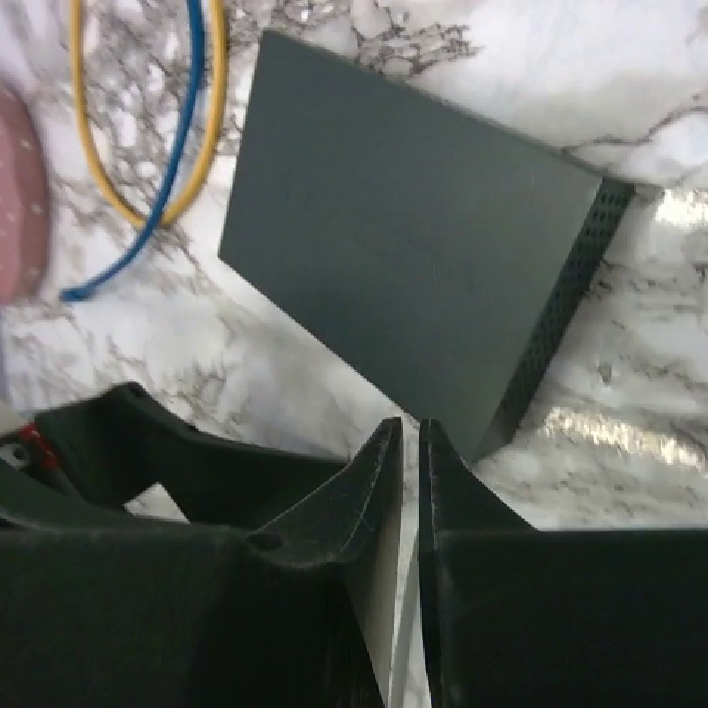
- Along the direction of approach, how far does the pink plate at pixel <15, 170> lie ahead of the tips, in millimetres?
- The pink plate at pixel <15, 170> is 296mm ahead.
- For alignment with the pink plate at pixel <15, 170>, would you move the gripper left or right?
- Left!
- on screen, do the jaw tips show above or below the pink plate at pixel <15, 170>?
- In the image, the jaw tips are below the pink plate at pixel <15, 170>.
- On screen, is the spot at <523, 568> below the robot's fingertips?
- Yes.
